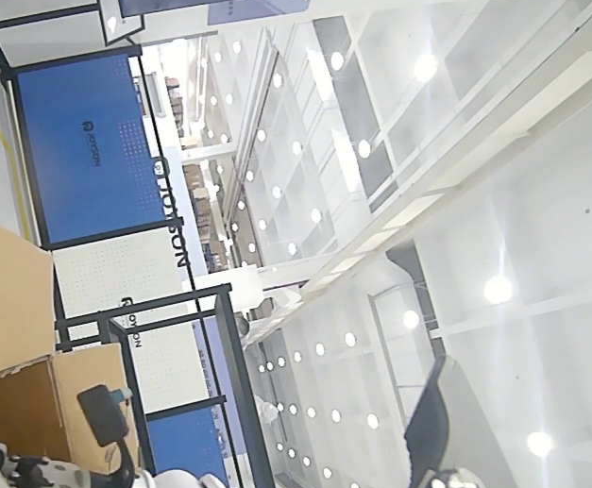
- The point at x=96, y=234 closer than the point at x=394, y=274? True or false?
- True
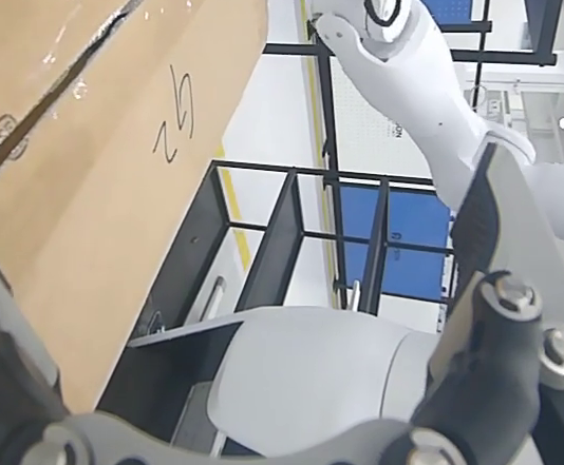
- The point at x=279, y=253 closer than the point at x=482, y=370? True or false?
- False
